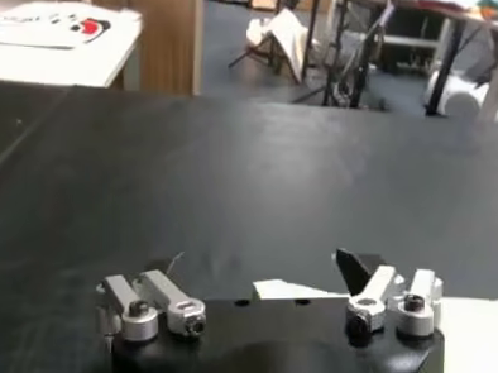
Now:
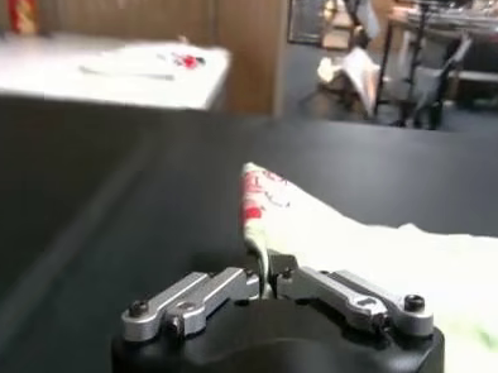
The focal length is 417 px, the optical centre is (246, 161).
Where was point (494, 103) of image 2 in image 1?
[414, 66]
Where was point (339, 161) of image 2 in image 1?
[253, 149]
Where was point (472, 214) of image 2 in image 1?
[392, 209]
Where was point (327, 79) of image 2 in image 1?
[256, 41]
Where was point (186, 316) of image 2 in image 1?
moved
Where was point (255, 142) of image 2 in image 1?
[162, 127]
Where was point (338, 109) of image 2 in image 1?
[266, 73]
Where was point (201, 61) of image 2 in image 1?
[106, 25]
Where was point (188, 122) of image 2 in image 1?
[86, 101]
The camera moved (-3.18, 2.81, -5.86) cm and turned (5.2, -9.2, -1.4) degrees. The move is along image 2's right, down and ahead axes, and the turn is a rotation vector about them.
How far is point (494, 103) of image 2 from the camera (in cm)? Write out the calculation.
In image 1: (414, 66)
Lens distortion: small
With the camera's turn undone = (414, 66) rotated by (-5.2, 9.2, 1.4) degrees = (496, 104)
Parallax in x = 496 - 494 = 2 px, too small to triangulate
Depth ≈ 364.7 cm
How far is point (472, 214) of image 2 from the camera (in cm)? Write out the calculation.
In image 1: (392, 209)
Lens distortion: small
With the camera's turn undone = (392, 209) rotated by (-5.2, 9.2, 1.4) degrees = (474, 258)
Parallax in y = 258 - 214 = 44 px
Pixels from centre = 258 - 161 = 97 px
Depth = (focal length * move down - pixels from centre * move ahead) / parallax = (417 * 2.81 - 97 * (-5.86)) / 44 = (1171.77 - (-568.42)) / 44 = 1740.19 / 44 = 39.5 cm
